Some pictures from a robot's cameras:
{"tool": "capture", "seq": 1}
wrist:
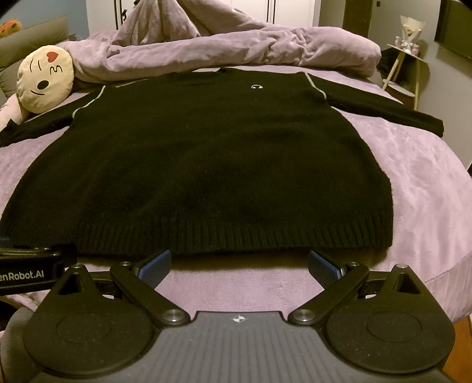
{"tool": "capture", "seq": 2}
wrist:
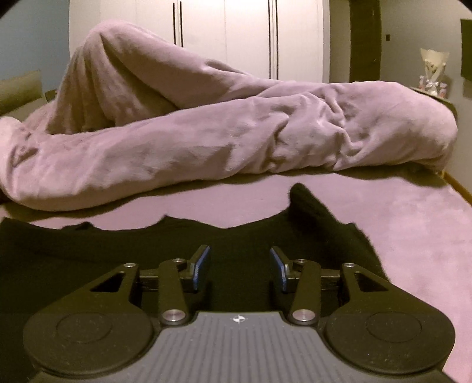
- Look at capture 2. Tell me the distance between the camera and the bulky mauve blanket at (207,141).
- 342mm.
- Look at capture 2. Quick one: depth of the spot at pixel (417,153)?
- 319mm.
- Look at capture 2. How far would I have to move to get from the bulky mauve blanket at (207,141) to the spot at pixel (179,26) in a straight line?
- 1710mm.
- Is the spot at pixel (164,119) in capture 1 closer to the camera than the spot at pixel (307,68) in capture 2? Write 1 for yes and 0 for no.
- 1
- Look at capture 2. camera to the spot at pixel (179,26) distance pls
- 1334mm.
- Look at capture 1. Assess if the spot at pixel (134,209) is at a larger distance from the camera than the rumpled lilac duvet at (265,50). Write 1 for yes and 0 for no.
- 0
